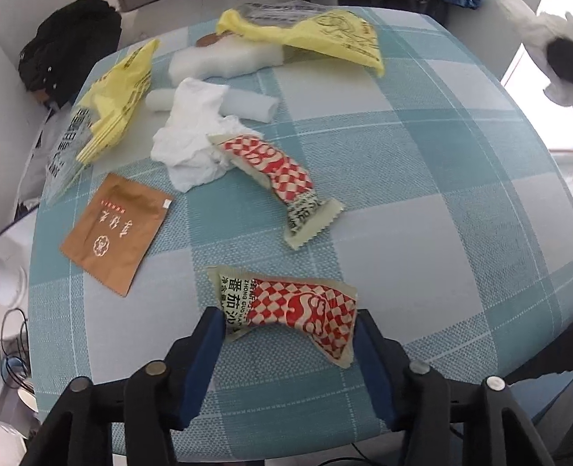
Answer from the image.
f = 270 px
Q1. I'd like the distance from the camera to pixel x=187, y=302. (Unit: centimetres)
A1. ~12.6 cm.

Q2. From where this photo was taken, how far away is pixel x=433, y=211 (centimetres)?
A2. ~14.1 cm.

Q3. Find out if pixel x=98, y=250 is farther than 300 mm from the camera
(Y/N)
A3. N.

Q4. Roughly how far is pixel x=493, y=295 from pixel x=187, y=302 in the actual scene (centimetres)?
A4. ~16.8 cm.

